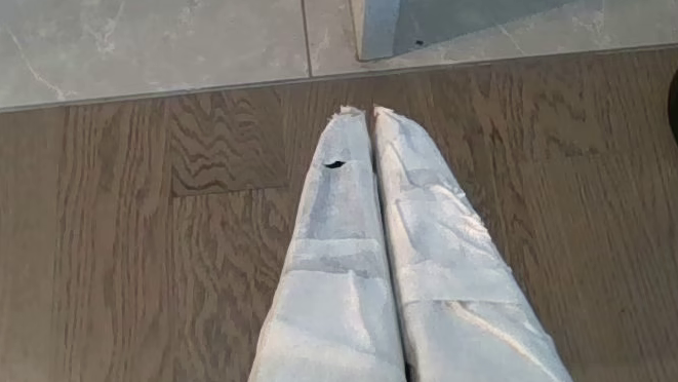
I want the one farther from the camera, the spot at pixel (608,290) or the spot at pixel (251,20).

Looks like the spot at pixel (251,20).

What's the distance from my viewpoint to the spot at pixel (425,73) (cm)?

It's roughly 81.2cm from the lens.

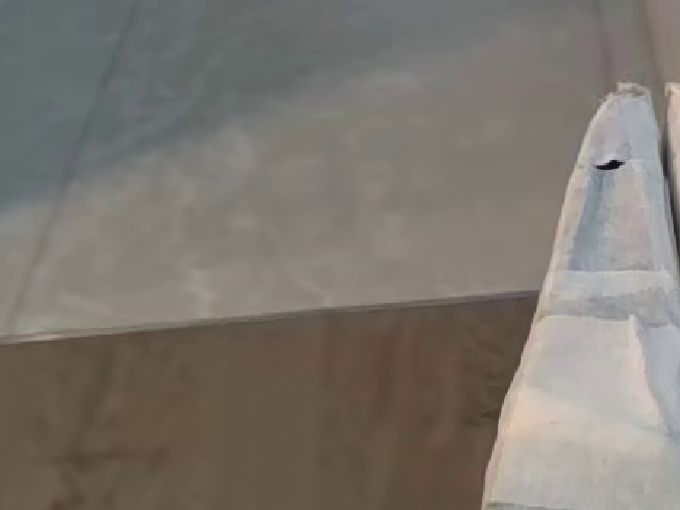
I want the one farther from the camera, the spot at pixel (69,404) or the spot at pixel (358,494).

Looks like the spot at pixel (69,404).

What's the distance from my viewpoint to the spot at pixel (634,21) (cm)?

It's roughly 113.3cm from the lens.

